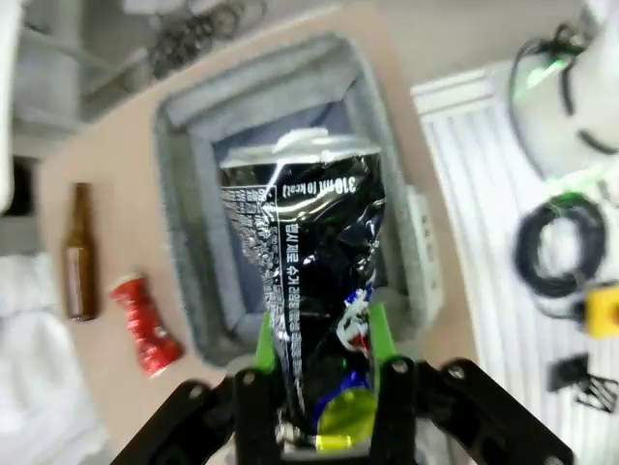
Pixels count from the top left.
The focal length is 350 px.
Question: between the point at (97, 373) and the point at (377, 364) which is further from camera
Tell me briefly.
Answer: The farther one is the point at (97, 373).

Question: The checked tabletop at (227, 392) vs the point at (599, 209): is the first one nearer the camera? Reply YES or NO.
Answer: No checked tabletop in view, so I can't say.

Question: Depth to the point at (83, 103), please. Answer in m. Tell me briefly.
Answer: Depth: 1.553 meters.

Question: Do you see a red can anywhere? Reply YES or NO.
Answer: YES

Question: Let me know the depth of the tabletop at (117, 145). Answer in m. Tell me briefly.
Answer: 0.432 meters, roughly.

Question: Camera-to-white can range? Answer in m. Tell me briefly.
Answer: I can't see the white can here.

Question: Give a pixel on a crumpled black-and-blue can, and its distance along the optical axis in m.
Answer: (305, 281), 0.110 meters

